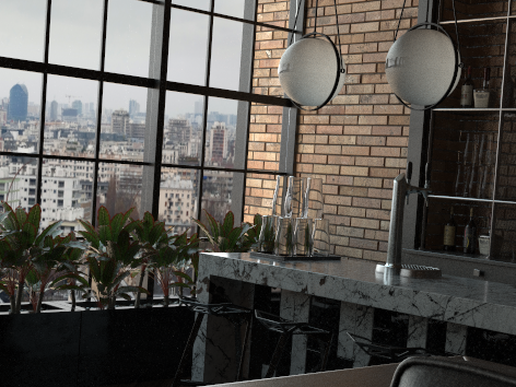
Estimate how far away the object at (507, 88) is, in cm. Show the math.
Endpoints: (508, 64), (506, 107)
Actual size ≈ 27.6 cm
Size in the image = sqrt((508 - 506)^2 + (107 - 64)^2) = 43 px
Focal length ≈ 970 px
Depth = focal length * actual size / size in the image = 970 * 27.6 / 43 = 622.6 cm
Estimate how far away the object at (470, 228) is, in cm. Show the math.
Endpoints: (471, 208), (471, 254)
Actual size ≈ 30.4 cm
Size in the image = 254 - 208 = 46 px
Depth = focal length * actual size / size in the image = 970 * 30.4 / 46 = 641.0 cm
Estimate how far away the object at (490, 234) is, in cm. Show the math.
Endpoints: (492, 212), (492, 258)
Actual size ≈ 29.3 cm
Size in the image = 258 - 212 = 46 px
Depth = focal length * actual size / size in the image = 970 * 29.3 / 46 = 617.8 cm
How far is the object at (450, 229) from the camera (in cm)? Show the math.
Endpoints: (451, 206), (449, 252)
Actual size ≈ 30.8 cm
Size in the image = sqrt((451 - 449)^2 + (252 - 206)^2) = 46 px
Depth = focal length * actual size / size in the image = 970 * 30.8 / 46 = 649.5 cm
